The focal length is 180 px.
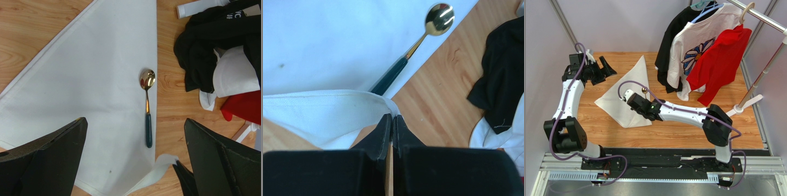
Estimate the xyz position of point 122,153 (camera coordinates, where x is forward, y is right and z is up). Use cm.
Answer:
(39.3, -1.9, -12.3)

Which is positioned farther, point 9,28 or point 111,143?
point 111,143

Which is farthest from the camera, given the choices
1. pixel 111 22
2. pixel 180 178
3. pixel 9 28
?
pixel 111 22

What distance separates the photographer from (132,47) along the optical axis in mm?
374

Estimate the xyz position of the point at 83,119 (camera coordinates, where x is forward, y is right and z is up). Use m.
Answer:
(0.142, -0.037, -0.017)

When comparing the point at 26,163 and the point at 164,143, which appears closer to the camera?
the point at 26,163

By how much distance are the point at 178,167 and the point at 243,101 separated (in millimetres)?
394

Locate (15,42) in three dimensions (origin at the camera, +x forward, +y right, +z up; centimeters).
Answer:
(27.1, -17.4, 8.4)

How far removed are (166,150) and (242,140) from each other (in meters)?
0.431

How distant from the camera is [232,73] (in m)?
0.378

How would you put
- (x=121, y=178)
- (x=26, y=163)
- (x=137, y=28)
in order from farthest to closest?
(x=121, y=178) → (x=137, y=28) → (x=26, y=163)

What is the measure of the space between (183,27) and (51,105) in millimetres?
371

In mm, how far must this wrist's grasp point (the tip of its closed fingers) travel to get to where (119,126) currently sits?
239

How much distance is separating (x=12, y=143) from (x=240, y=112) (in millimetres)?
598

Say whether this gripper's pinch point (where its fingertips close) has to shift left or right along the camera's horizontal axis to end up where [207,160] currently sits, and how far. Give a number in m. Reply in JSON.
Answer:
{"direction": "right", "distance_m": 0.040}

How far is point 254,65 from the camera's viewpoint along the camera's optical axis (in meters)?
0.287

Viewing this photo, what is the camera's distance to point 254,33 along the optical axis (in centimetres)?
32.4

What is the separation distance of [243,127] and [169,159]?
505mm

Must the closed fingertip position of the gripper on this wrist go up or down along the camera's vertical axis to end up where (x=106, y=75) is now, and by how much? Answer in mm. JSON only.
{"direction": "up", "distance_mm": 65}

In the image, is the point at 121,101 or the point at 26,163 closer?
the point at 26,163

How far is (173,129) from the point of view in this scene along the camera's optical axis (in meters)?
0.477

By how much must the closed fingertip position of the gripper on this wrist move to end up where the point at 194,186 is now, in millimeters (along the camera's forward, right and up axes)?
(136, 102, -125)

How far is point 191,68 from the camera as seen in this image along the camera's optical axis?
44.3cm

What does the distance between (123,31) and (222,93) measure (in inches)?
10.93

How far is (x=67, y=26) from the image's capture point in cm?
30.7

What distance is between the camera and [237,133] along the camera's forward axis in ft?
2.191

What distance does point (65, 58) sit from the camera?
309 mm
